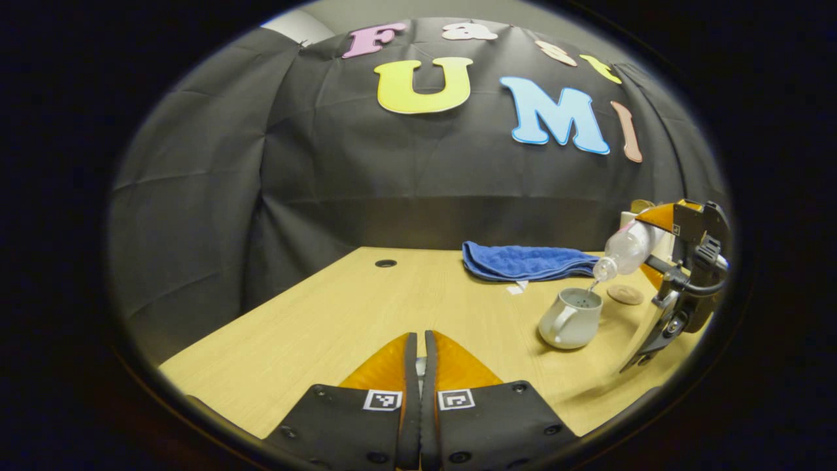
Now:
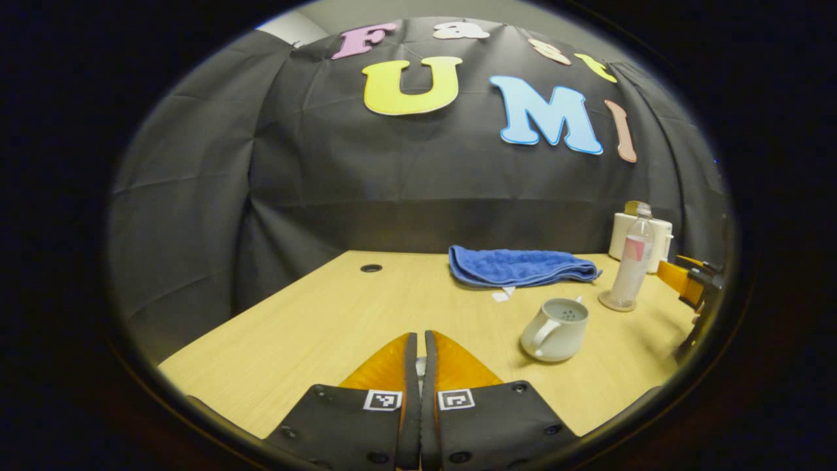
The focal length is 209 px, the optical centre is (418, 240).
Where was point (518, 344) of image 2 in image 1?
[535, 333]
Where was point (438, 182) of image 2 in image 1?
[451, 180]
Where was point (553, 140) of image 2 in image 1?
[562, 140]
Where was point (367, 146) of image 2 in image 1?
[381, 143]
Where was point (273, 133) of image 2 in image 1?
[285, 130]
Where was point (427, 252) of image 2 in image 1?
[441, 248]
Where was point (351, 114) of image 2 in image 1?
[364, 112]
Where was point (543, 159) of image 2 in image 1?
[552, 159]
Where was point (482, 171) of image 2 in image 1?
[494, 169]
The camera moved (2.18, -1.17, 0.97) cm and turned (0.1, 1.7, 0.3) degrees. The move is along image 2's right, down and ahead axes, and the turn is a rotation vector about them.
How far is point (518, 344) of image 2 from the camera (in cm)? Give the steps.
In image 1: (535, 333)
Lens distortion: too large to triangulate
Depth ≈ 22.1 cm
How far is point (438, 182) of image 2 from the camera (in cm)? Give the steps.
In image 1: (451, 180)
Lens distortion: too large to triangulate
Depth ≈ 57.1 cm
